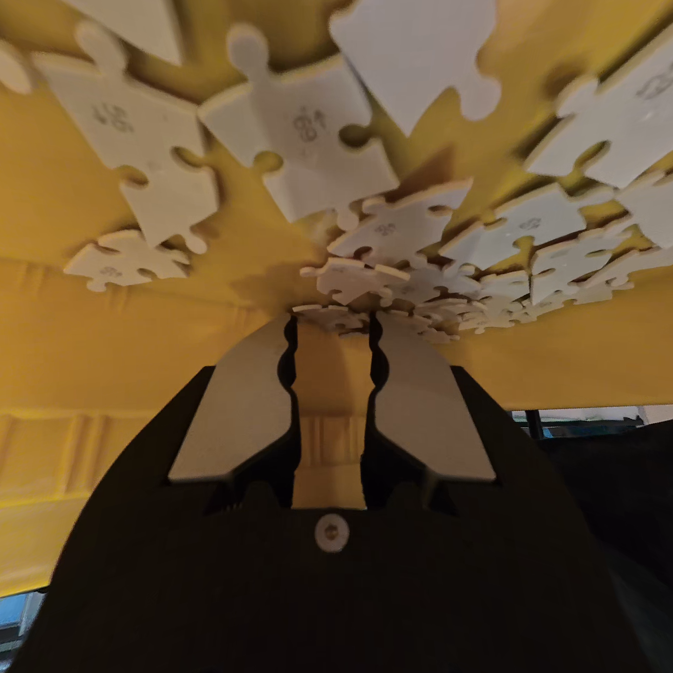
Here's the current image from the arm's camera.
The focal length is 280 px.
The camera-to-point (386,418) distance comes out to 7 cm.
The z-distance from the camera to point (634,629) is 17 cm.
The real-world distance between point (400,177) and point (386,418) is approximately 6 cm.
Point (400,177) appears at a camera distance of 6 cm.
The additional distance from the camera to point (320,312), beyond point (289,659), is 10 cm.
